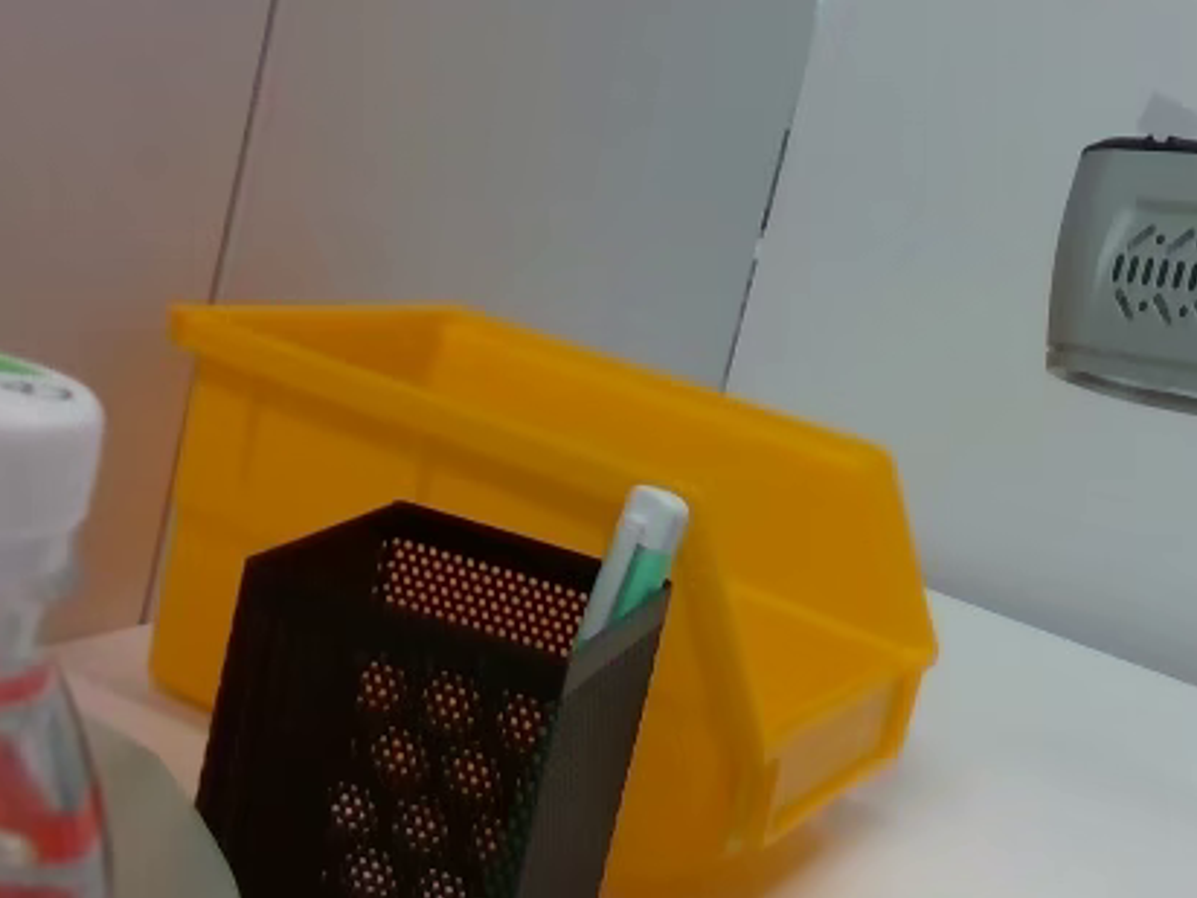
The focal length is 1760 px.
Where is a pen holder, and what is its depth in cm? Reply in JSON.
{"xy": [422, 806], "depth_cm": 35.7}
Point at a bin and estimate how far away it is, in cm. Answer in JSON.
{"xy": [771, 603], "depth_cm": 59.7}
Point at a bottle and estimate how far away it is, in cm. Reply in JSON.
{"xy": [1, 603], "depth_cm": 17.5}
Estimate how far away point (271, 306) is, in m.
0.620
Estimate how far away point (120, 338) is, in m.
0.561
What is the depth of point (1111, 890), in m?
0.591
